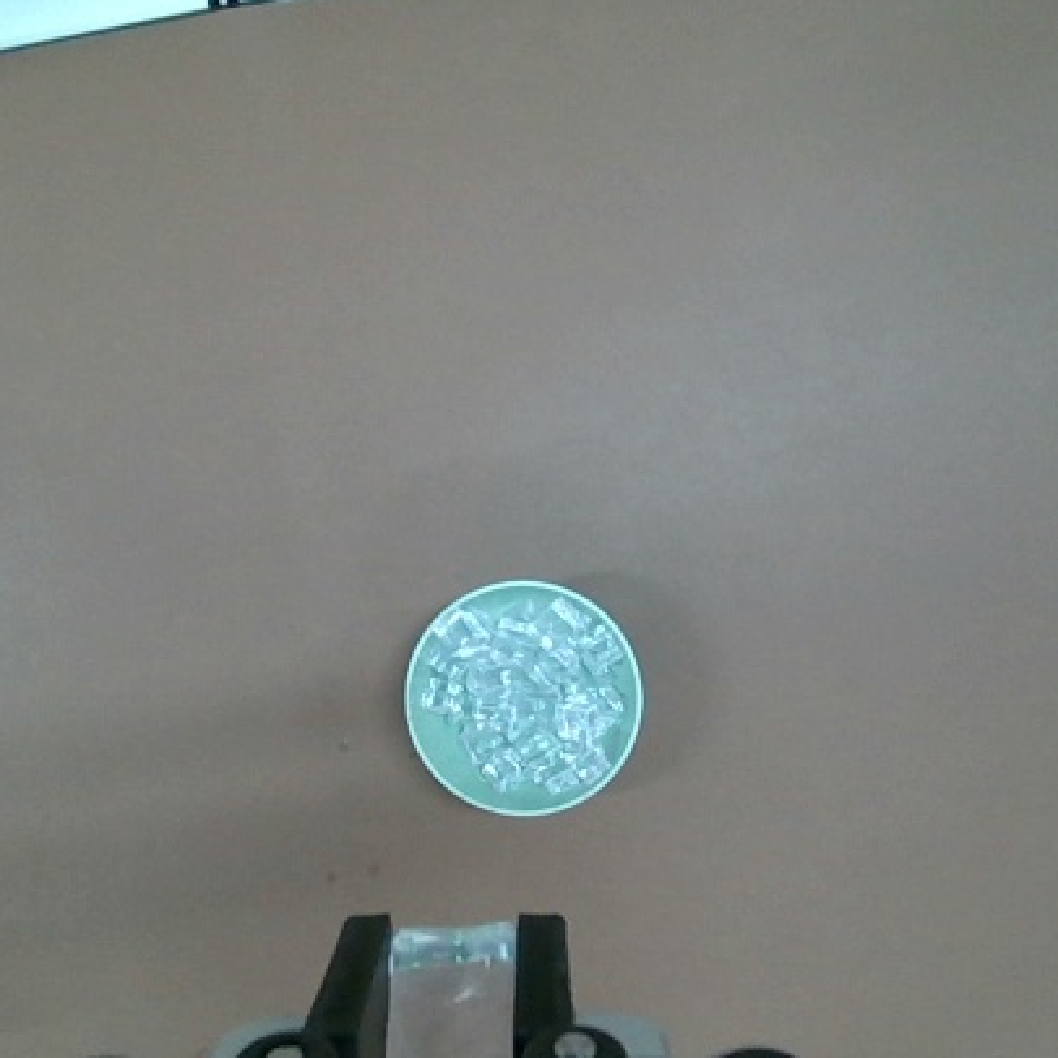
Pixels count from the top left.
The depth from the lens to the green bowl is 587 mm.
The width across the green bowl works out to 135 mm.
